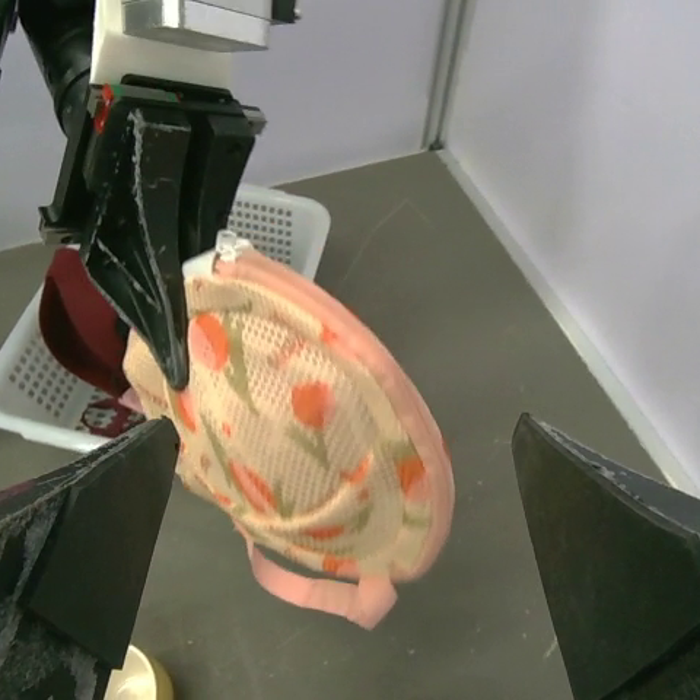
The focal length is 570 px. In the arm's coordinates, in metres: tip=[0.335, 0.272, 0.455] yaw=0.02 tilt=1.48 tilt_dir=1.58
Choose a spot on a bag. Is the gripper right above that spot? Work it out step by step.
Bag: pixel (311, 438)
Spot straight below the gripper: (309, 658)
Error right in the picture: about -0.008 m
Error up in the picture: about 0.040 m
Picture right, in the arm's axes = (cos(yaw), sin(yaw)) = (cos(0.02), sin(0.02)) = (1.000, 0.020)
Picture up, in the arm's axes = (-sin(yaw), cos(yaw)) = (-0.020, 1.000)
Move = error right * picture right + error up * picture up = -0.008 * (1.000, 0.020) + 0.040 * (-0.020, 1.000) = (-0.009, 0.040) m
Target = tip + move = (0.335, 0.272) + (-0.009, 0.040) = (0.326, 0.312) m
Length of the move = sqrt((-0.009)^2 + 0.040^2) = 0.041 m
Lined up (within 0.02 m)? 0.041 >= 0.02, so no
